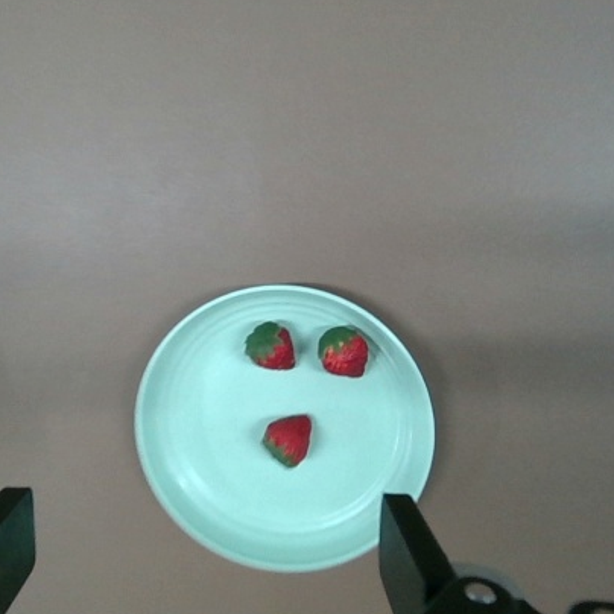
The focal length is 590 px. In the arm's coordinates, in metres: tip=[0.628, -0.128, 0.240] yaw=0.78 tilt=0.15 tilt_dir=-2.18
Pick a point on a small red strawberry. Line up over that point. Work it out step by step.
Small red strawberry: pixel (268, 342)
Spot straight below the gripper: (281, 358)
Offset right in the image ≈ -0.009 m
Offset up in the image ≈ 0.010 m
Image right, in the arm's axes = (cos(yaw), sin(yaw)) = (cos(0.78), sin(0.78)) = (0.711, 0.703)
Image up, in the arm's axes = (-sin(yaw), cos(yaw)) = (-0.703, 0.711)
Move = offset right · image right + offset up · image up = -0.009 · (0.711, 0.703) + 0.010 · (-0.703, 0.711) = (-0.013, 0.001) m
Target = tip + move = (0.628, -0.128) + (-0.013, 0.001) = (0.615, -0.127) m
Distance to move = √((-0.013)² + 0.001²) = 0.013 m
Lined up before moving (within 0.02 m)? 0.013 < 0.02, so yes
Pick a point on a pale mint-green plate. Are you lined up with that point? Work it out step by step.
Pale mint-green plate: pixel (265, 515)
Spot straight below the gripper: (281, 358)
Offset right in the image ≈ -0.016 m
Offset up in the image ≈ -0.122 m
Image right, in the arm's axes = (cos(yaw), sin(yaw)) = (cos(0.78), sin(0.78)) = (0.711, 0.703)
Image up, in the arm's axes = (-sin(yaw), cos(yaw)) = (-0.703, 0.711)
Move = offset right · image right + offset up · image up = -0.016 · (0.711, 0.703) + (-0.122) · (-0.703, 0.711) = (0.074, -0.098) m
Target = tip + move = (0.628, -0.128) + (0.074, -0.098) = (0.702, -0.226) m
Distance to move = √(0.074² + (-0.098)²) = 0.123 m
Lined up (within 0.02 m)? 0.123 ≥ 0.02, so no
